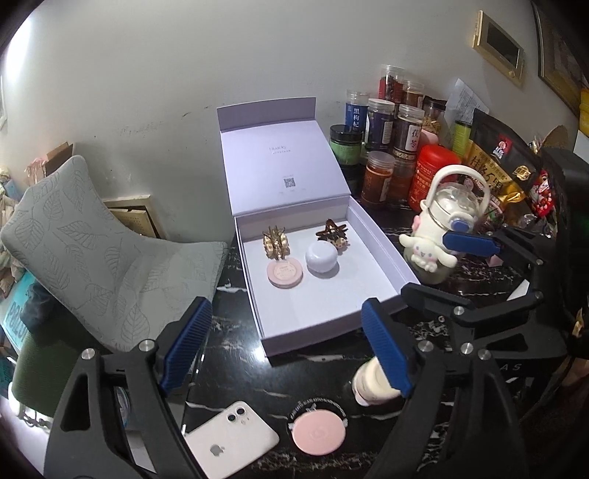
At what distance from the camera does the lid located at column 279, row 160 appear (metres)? 0.427 metres
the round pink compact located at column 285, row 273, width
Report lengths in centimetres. 5.4 centimetres
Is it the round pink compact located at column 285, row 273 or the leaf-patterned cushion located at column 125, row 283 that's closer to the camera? the round pink compact
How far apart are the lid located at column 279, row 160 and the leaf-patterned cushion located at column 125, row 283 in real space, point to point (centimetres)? 64.6 centimetres
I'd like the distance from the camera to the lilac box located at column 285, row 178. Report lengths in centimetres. 41.2 centimetres
